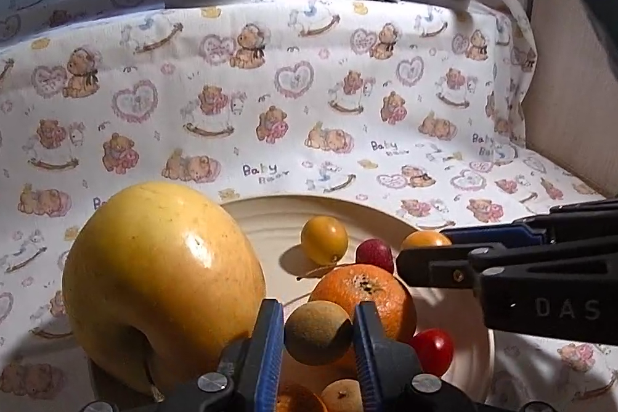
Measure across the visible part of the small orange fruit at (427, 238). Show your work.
Real size: about 2.1 cm
Opposite edges: (402, 241), (446, 236)
Size in the image = sqrt((446 - 402)^2 + (241 - 236)^2) = 44 px
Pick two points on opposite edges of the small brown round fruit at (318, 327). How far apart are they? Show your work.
Real size: about 2.2 cm
Opposite edges: (318, 301), (318, 366)
Size in the image = 366 - 301 = 65 px
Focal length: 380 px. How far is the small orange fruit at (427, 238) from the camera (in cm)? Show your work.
Distance from the camera = focal length * real size / size in the image = 380 * 2.1 / 44 = 18.1 cm
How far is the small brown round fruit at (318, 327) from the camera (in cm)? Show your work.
Distance from the camera = focal length * real size / size in the image = 380 * 2.2 / 65 = 12.9 cm
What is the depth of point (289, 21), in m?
0.280
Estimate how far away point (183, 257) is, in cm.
12.1
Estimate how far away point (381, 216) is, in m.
0.240
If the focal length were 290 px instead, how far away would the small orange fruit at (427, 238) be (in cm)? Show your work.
Distance from the camera = focal length * real size / size in the image = 290 * 2.1 / 44 = 13.8 cm
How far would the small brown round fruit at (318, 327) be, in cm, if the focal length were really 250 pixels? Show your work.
Distance from the camera = focal length * real size / size in the image = 250 * 2.2 / 65 = 8.5 cm
